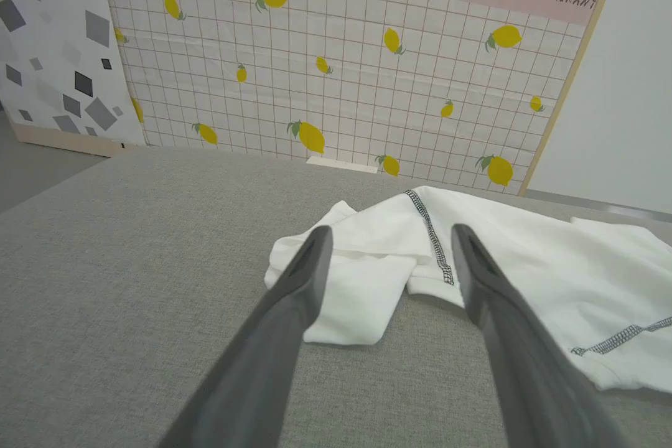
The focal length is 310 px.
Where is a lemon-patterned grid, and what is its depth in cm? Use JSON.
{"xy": [372, 94], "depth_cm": 87.6}
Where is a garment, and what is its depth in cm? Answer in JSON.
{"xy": [651, 327], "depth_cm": 25.1}
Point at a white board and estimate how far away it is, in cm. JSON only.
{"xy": [662, 145], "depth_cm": 101.2}
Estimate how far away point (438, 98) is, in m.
0.861
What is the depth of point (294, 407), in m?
0.181
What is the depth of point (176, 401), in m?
0.174
